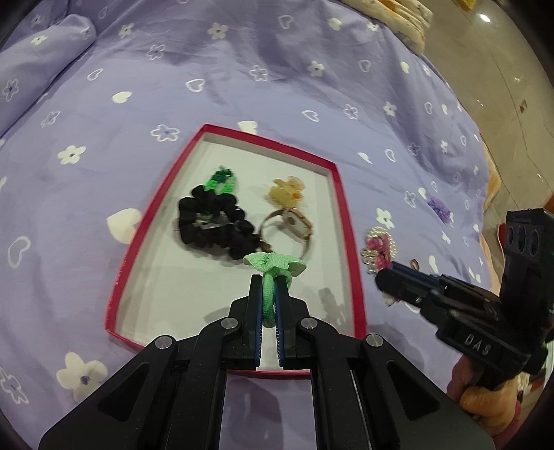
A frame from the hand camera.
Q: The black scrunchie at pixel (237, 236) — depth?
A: 0.189 m
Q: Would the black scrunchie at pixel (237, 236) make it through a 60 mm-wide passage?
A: no
